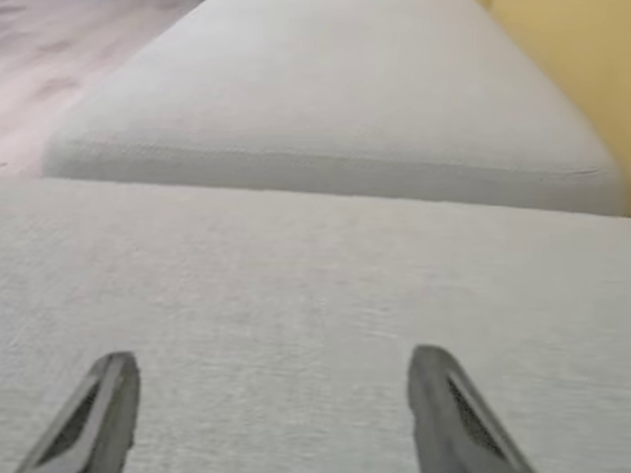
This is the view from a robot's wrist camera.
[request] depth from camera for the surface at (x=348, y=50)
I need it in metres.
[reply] about 0.830 metres
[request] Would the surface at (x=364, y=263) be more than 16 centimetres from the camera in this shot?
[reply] yes
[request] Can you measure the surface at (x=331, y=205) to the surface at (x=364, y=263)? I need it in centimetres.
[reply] about 8.9 centimetres
